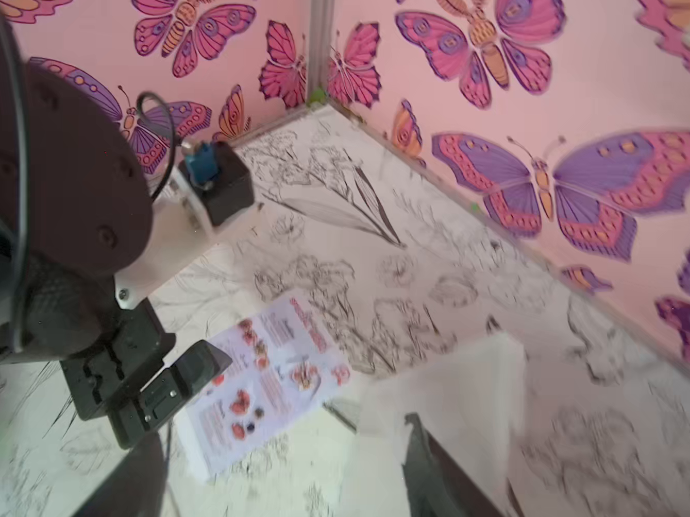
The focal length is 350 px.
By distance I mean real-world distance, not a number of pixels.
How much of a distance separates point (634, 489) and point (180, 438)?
0.477 metres

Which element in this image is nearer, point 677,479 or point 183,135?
point 677,479

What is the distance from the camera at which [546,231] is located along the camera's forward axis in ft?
1.875

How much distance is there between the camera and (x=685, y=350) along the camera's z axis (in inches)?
20.49

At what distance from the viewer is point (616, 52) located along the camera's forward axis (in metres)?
0.421

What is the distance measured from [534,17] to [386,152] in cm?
27.1

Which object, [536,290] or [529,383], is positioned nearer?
[529,383]

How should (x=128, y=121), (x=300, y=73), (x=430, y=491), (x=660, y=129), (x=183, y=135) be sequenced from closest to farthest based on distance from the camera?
(x=430, y=491), (x=660, y=129), (x=128, y=121), (x=183, y=135), (x=300, y=73)

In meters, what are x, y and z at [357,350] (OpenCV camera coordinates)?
(0.011, 0.108, 0.452)

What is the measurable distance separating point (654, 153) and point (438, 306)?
0.273 m

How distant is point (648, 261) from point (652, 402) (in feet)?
0.507

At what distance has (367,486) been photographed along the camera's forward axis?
1.230 feet

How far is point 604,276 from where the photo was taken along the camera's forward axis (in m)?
0.545

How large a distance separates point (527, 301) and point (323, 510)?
36.5cm

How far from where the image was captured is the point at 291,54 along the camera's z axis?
683 mm

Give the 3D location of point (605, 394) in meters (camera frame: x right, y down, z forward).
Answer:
(0.296, 0.148, 0.470)

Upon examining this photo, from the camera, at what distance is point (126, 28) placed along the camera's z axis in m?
0.449

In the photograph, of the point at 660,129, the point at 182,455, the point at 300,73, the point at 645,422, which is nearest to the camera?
the point at 182,455

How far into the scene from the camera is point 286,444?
382 millimetres

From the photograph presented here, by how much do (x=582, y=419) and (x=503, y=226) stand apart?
27.6 cm

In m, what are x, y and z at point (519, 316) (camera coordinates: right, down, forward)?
(0.223, 0.072, 0.511)

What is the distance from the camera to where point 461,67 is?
54.1cm
